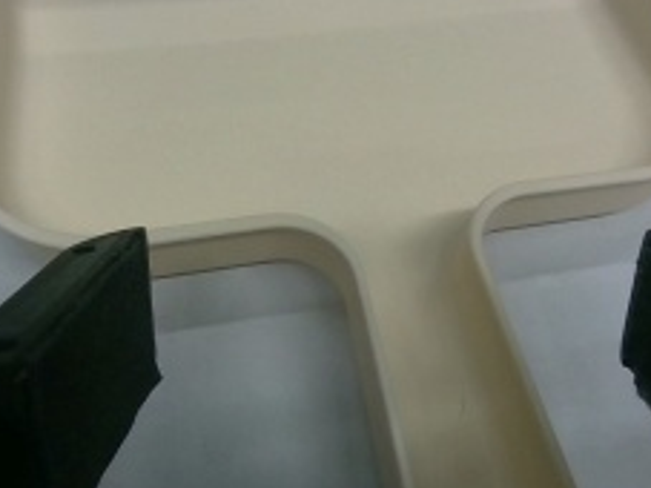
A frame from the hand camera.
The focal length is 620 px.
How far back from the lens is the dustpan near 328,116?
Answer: Estimated at 16.1 centimeters.
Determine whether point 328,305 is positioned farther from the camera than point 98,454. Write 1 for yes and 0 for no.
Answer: 1
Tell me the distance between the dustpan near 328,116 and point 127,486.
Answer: It comes to 9.7 centimeters.
